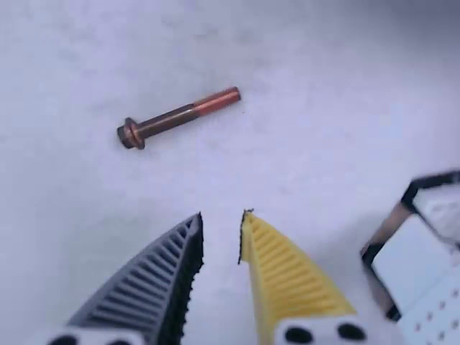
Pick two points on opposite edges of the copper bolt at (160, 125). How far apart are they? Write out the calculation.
Actual size ≈ 7.3 cm
Endpoints: (118, 138), (230, 105)
Apparent size = √((230 − 118)² + (138 − 105)²) = 117 px
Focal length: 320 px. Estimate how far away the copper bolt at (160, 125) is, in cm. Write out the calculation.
Depth = focal length × actual size ÷ apparent size = 320 × 7.3 ÷ 117 = 20.0 cm
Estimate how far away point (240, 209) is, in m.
0.23
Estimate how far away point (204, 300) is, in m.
0.26
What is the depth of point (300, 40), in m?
0.18
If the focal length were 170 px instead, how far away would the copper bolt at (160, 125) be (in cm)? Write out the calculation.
Depth = focal length × actual size ÷ apparent size = 170 × 7.3 ÷ 117 = 10.6 cm
